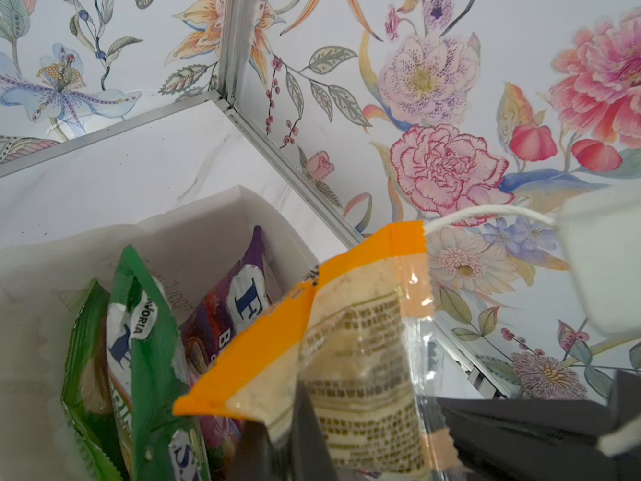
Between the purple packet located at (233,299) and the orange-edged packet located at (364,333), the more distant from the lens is the purple packet.
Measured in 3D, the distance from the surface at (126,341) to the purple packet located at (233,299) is 65 mm.
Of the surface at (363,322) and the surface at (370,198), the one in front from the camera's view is the surface at (363,322).
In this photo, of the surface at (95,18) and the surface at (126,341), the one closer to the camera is the surface at (126,341).
